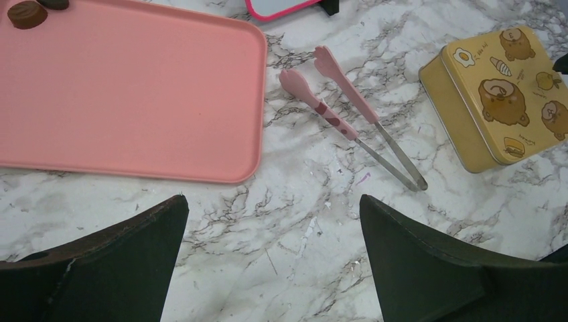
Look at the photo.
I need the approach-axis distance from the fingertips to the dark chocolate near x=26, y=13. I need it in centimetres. 25.7 cm
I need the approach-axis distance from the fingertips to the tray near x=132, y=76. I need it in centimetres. 21.9 cm
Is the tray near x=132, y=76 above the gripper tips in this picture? yes
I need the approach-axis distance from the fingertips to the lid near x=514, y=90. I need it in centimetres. 25.1 cm
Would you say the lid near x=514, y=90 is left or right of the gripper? right
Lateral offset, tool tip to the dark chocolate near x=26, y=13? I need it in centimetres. left 28.1 cm
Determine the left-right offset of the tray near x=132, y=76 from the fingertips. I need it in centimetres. left 17.3 cm
